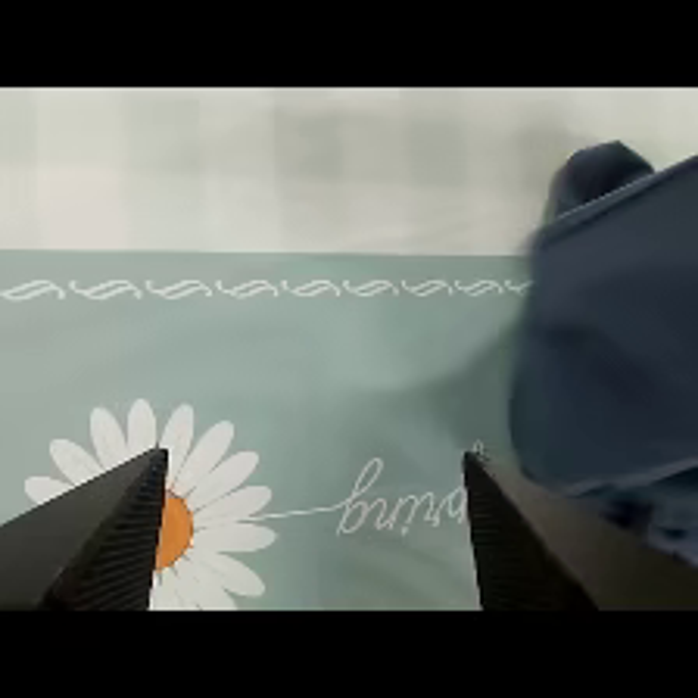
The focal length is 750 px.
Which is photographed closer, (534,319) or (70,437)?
(70,437)

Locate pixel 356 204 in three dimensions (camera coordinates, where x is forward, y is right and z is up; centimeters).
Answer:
(40.8, 1.7, 8.6)

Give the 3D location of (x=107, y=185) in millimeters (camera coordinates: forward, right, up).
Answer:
(357, -104, 84)

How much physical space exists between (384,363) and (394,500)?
74 mm

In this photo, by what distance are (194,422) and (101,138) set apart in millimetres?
143

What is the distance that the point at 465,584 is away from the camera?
16.16 inches

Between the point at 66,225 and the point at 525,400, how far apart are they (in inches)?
10.25

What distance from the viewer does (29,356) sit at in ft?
1.10

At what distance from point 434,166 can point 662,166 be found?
0.578 ft

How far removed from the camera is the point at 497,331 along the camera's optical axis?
17.16 inches

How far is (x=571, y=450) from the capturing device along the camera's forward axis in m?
0.38

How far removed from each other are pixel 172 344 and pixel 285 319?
2.35 inches

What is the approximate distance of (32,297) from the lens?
1.111 ft

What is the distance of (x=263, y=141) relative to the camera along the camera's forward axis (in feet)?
1.28

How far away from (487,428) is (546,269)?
0.319 feet

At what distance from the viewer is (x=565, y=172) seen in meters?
0.47

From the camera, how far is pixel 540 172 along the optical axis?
0.46 metres

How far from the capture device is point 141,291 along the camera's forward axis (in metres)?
0.36

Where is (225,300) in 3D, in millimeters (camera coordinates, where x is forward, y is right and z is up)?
(374, -50, 30)
